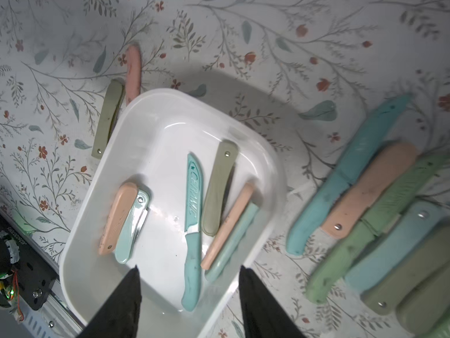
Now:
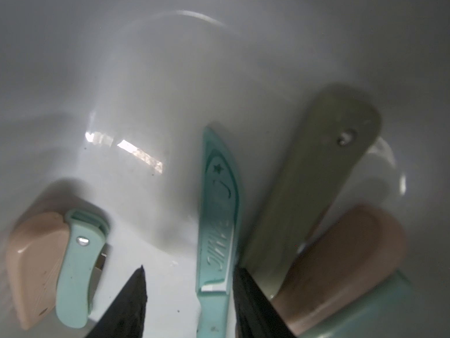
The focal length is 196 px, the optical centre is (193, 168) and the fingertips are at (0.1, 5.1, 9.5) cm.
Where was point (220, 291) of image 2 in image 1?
[195, 232]
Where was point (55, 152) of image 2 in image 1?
[138, 160]
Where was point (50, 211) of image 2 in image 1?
[132, 182]
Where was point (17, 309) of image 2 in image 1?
[103, 236]
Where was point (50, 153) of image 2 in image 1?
[136, 160]
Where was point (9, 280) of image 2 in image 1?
[110, 211]
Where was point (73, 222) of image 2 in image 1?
[139, 190]
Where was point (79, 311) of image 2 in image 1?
[124, 255]
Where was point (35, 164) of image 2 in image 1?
[131, 162]
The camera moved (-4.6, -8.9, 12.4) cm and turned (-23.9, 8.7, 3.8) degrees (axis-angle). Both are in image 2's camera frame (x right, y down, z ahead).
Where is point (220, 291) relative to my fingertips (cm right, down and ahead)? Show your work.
Match in image 1: (195, 232)
Lens distortion: small
Without the rotation = (195, 232) rotated by (23.9, -8.7, -3.8) degrees = (167, 149)
Disparity in y = 149 - 291 = -142 px
Pixels from centre = 149 - 168 = -19 px
Depth = (focal length × move down - pixels from centre × move ahead) / disparity = (196 × (-8.9) - (-19) × 12.4) / (-142) = (-1744.4 - (-235.6)) / (-142) = -1508.8 / (-142) = 10.6 cm
Right of the camera ≈ 1.5 cm
Down from the camera ≈ 6.2 cm
Offset = (right, down, depth) - fingertips = (1.5, 6.2, 10.6) - (0.1, 5.1, 9.5) = (1.4, 1.1, 1.1) cm
If I closed now, would that point be between the fingertips? maybe
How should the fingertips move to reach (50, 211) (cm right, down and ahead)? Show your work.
Match in image 1: (132, 182)
Lens distortion: small
Without the rotation = (132, 182) rotated by (23.9, -8.7, -3.8) degrees = (91, 101)
Disparity in y = 101 - 211 = -110 px
Pixels from centre = 101 - 168 = -67 px
Depth = (focal length × move down - pixels from centre × move ahead) / disparity = (196 × (-8.9) - (-67) × 12.4) / (-110) = (-1744.4 - (-830.8)) / (-110) = -913.6 / (-110) = 8.3 cm
Right of the camera = (x - centre x) × depth / focal length = (50 - 193) × 8.3 / 196 = -6.1 cm
Down from the camera = (y - centre y) × depth / focal length = (211 - 168) × 8.3 / 196 = 1.8 cm
Offset = (right, down, depth) - fingertips = (-6.1, 1.8, 8.3) - (0.1, 5.1, 9.5) = (-6.2, -3.3, -1.2) cm
If I closed now, would that point be between the fingertips? no
